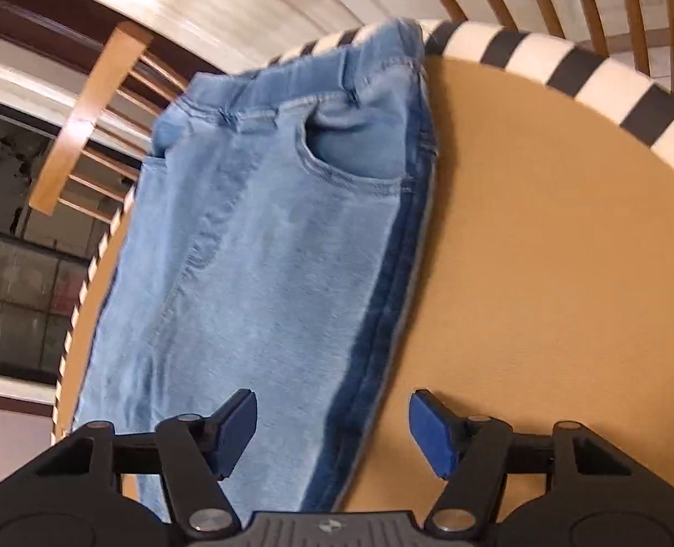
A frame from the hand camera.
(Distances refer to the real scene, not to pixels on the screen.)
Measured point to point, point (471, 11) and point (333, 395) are 913 mm apart.
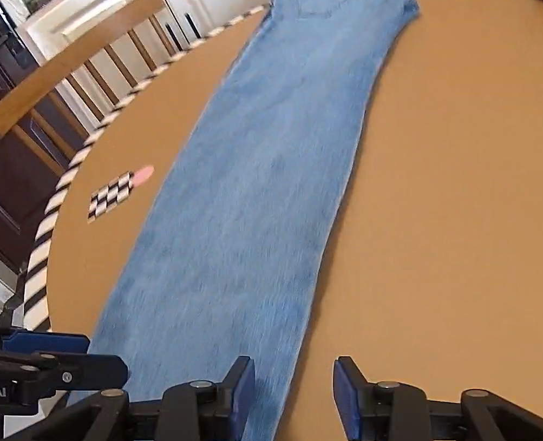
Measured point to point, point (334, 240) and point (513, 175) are 112 mm apart.
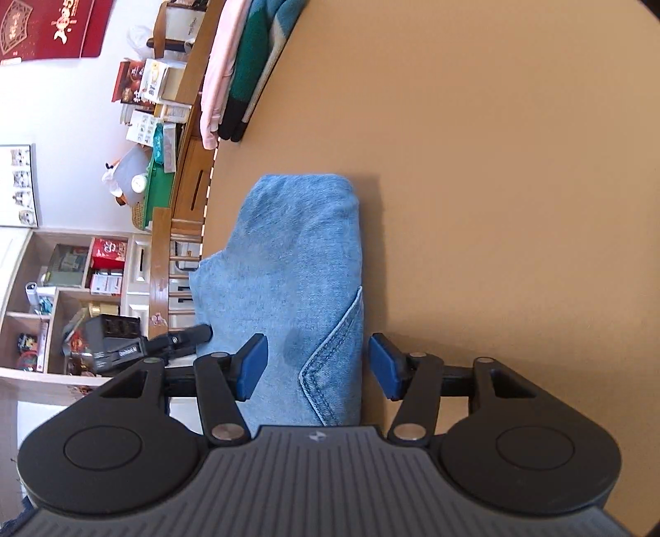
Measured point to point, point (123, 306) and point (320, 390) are 1304 mm apart.
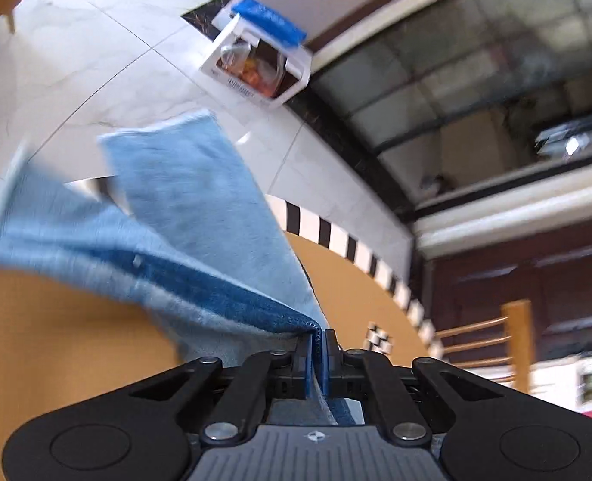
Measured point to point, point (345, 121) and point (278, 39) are 853 mm apart.
